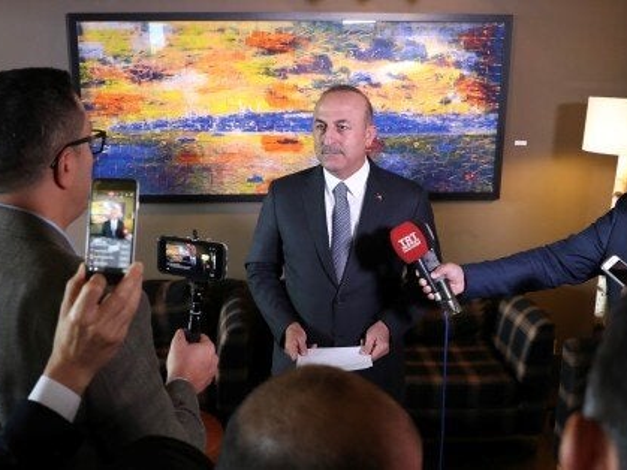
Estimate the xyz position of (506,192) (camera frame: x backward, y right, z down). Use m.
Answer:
(-3.75, 1.19, -0.26)

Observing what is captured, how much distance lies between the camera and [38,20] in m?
3.39

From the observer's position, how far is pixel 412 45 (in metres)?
3.46

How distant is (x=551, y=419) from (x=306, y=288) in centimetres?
215

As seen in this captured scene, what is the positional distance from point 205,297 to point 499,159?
1898mm

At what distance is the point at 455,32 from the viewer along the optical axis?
3459 millimetres

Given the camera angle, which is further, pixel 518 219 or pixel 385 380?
pixel 518 219

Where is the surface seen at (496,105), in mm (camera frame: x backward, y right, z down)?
(-3567, 1068, -757)

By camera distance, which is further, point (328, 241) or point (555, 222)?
point (555, 222)

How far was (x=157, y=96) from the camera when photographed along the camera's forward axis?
3473mm

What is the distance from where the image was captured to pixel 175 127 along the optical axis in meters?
3.52

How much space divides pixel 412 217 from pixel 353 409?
1549 millimetres

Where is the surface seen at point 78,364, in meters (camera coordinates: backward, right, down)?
(-0.82, -0.31, 0.17)

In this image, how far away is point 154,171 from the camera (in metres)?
3.58

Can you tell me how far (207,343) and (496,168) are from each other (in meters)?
2.81

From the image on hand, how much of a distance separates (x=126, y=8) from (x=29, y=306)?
2897 millimetres

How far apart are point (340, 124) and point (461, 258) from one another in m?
2.03

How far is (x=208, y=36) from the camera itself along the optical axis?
11.2ft

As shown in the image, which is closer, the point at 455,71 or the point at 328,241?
the point at 328,241

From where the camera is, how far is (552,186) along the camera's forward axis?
3.75 metres

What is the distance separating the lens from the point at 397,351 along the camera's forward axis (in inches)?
82.6
